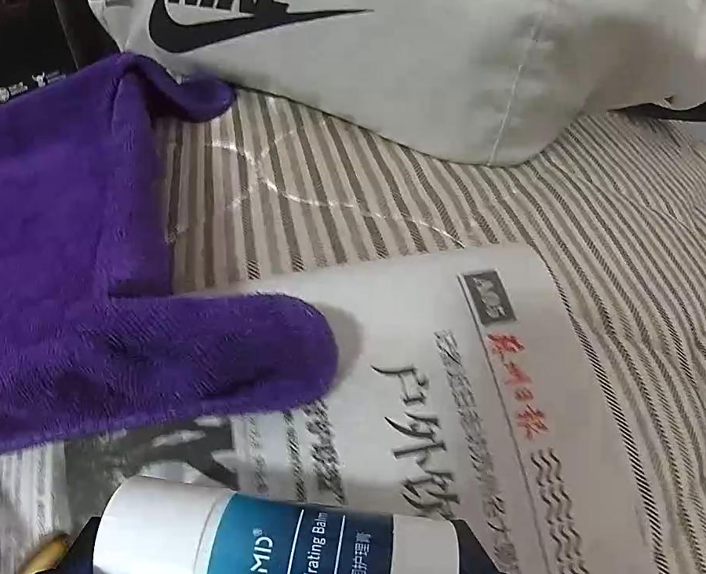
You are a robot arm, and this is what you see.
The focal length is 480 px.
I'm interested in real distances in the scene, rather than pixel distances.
What distance is there between the spot at pixel (115, 25) and the spot at pixel (657, 366)? Reply in plain English.

The spot at pixel (115, 25) and the spot at pixel (657, 366) sit about 364 mm from each other.

The spot at pixel (145, 446) to the spot at pixel (376, 504), how far? Reply in plain English.

Going straight from the spot at pixel (145, 446) to the spot at pixel (376, 504) covers 70 mm.

Estimate how far from the lens the spot at pixel (145, 446) is. Reply in plain English.

Judging by eye, the spot at pixel (145, 446) is 127 mm from the camera.

depth of the spot at pixel (657, 366)
Reply in plain English.

The depth at the spot at pixel (657, 366) is 158 mm.

depth of the spot at pixel (372, 74)
Reply in plain English.

Relative to the camera, the spot at pixel (372, 74) sits at a depth of 209 mm.

The spot at pixel (115, 25) is how far from the camera? Reply in plain English.

The spot at pixel (115, 25) appears at a camera distance of 273 mm.

